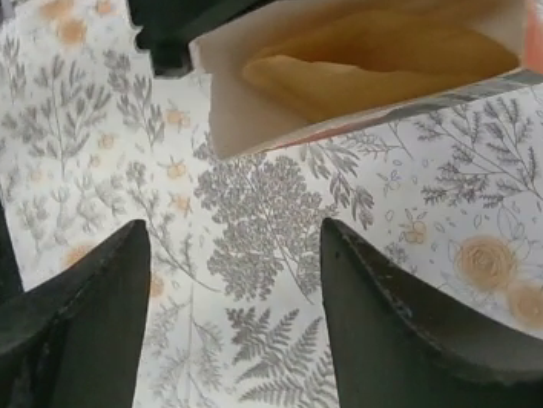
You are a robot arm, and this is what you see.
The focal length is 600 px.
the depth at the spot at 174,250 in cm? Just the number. 47.4
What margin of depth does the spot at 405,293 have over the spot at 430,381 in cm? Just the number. 3.0
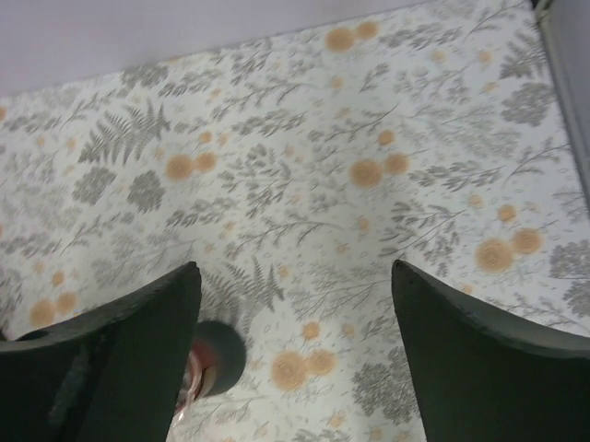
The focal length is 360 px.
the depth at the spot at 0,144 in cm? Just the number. 58.2
